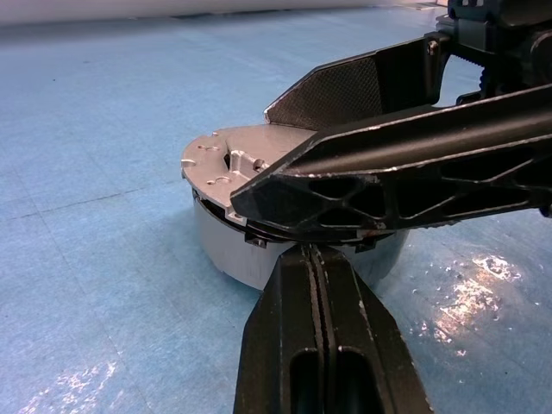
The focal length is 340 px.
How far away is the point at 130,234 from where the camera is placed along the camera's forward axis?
0.162m

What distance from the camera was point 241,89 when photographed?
1.075 ft

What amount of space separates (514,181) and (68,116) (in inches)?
11.26

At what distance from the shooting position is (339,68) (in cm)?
12.9

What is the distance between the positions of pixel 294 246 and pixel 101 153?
17.6 cm

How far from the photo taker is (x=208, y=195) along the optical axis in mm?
107

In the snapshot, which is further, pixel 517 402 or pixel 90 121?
pixel 90 121

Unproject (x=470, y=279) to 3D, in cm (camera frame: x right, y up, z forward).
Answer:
(9.1, -3.2, 15.7)

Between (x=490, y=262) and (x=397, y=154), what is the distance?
0.135 meters

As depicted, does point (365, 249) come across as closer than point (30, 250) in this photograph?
Yes

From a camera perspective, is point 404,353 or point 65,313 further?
point 65,313

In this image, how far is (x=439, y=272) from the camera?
15.8 cm

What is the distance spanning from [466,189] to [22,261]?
168 mm

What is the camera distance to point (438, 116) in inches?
2.58

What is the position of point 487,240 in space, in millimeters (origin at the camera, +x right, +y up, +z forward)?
(114, -15, 179)

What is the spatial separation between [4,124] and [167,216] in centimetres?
16.7

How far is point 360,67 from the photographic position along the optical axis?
127 mm

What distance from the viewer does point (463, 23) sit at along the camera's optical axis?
112 millimetres

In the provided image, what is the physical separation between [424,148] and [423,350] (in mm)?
93

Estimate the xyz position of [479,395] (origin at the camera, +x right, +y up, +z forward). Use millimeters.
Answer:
(71, -64, 116)

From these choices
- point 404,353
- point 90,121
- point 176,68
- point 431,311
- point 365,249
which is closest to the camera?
point 404,353

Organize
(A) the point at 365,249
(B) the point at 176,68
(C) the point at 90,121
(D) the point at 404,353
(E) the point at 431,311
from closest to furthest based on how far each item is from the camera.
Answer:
(D) the point at 404,353, (A) the point at 365,249, (E) the point at 431,311, (C) the point at 90,121, (B) the point at 176,68

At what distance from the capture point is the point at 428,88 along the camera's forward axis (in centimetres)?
12.6
